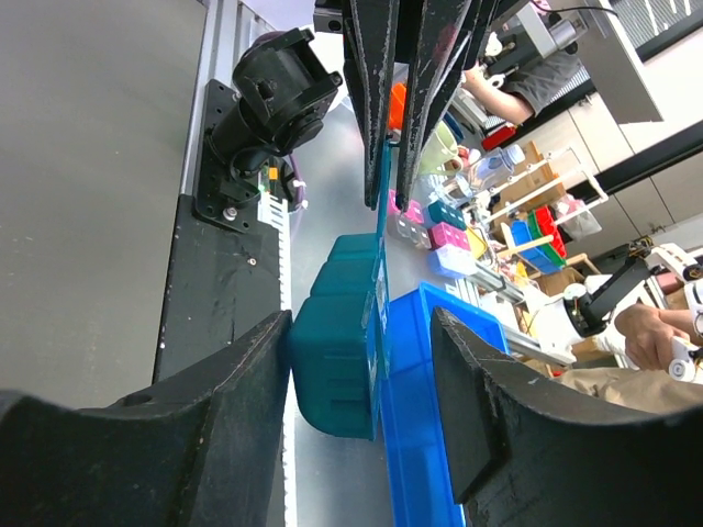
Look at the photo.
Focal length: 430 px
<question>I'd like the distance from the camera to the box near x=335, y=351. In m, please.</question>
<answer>0.115 m</answer>
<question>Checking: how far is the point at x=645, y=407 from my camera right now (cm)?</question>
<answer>91.2 cm</answer>
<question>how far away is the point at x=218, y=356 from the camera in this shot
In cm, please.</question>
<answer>10.0 cm</answer>
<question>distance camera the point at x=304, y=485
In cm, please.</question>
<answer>36.9 cm</answer>
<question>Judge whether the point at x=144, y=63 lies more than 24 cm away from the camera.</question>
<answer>yes</answer>
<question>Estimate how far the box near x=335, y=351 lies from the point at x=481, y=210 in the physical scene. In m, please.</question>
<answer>3.376 m</answer>
